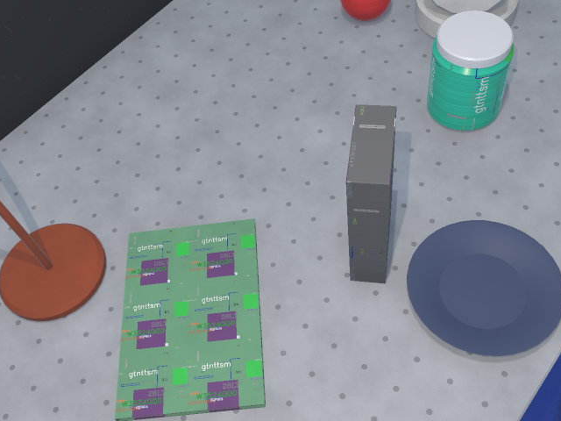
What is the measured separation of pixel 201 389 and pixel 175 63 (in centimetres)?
48.0

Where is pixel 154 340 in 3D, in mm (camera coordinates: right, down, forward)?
(-130, 134, 677)

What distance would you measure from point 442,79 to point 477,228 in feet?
0.575

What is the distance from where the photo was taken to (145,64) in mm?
931

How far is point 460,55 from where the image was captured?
0.711 m

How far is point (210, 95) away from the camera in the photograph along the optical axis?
0.882 metres

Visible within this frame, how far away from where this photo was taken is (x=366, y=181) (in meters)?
0.555

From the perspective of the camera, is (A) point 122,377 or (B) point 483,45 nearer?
(A) point 122,377

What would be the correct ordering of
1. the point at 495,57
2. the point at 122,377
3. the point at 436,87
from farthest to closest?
the point at 436,87 > the point at 495,57 > the point at 122,377

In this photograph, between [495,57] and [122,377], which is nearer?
[122,377]

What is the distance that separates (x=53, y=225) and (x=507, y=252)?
50.8cm

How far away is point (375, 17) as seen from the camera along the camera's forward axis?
0.906 m

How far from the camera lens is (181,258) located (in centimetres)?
73.0

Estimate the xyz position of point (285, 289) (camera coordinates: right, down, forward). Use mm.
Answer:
(5, 85, 704)

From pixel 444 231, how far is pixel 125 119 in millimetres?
441

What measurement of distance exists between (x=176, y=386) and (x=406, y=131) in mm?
407

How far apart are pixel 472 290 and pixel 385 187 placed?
0.628 ft

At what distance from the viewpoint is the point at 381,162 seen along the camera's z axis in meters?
0.565

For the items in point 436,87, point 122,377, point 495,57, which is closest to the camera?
point 122,377

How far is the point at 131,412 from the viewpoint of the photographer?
0.636 metres

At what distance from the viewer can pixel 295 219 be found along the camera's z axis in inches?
29.67

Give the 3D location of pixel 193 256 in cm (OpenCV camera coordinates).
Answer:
(-9.7, 5.1, 73.0)
